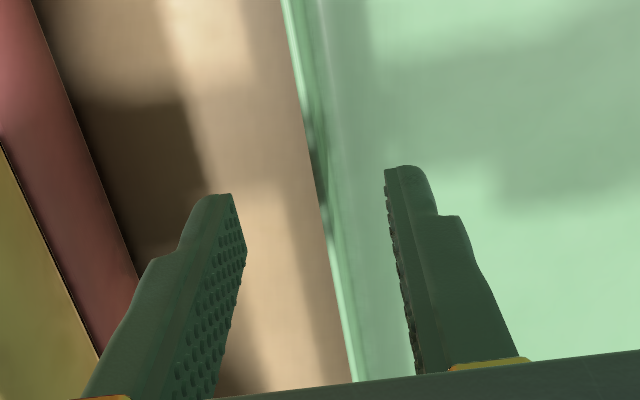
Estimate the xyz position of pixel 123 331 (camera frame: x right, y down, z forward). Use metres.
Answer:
(-0.037, 0.025, 0.102)

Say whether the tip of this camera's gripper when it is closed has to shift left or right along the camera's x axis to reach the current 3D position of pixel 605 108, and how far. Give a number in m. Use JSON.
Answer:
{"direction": "right", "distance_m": 0.112}

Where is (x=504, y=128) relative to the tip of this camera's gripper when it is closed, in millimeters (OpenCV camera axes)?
(75, -31, 63)

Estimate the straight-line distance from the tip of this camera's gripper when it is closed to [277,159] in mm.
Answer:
78

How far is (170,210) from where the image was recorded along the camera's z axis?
0.239 m

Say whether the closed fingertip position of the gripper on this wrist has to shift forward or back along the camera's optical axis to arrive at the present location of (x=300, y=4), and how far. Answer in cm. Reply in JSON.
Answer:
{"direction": "forward", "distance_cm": 3.0}

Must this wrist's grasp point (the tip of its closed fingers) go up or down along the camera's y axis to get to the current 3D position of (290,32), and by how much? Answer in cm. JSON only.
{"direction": "up", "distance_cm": 5.0}

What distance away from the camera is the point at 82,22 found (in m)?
0.202

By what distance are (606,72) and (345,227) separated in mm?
117

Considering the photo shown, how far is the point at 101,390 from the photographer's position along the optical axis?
0.293ft

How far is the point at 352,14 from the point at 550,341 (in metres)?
0.183

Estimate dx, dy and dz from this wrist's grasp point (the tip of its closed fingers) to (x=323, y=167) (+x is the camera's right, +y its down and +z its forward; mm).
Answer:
(3, -14, 31)

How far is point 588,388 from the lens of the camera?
0.058 m

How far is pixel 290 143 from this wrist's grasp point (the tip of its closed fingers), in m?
0.076

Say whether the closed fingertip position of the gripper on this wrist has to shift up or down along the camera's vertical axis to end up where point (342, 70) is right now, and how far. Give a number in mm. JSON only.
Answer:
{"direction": "up", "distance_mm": 52}

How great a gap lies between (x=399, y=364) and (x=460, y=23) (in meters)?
0.166

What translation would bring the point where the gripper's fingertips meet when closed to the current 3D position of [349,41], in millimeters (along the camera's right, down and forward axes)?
(13, -61, 48)

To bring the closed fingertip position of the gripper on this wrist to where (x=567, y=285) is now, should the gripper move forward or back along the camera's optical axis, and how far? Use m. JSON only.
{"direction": "forward", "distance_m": 0.098}

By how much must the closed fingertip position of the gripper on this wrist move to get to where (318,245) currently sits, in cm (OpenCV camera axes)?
(0.1, 1.7, 9.4)

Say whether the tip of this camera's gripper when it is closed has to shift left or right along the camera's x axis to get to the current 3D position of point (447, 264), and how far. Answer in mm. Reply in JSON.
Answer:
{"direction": "right", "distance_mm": 26}
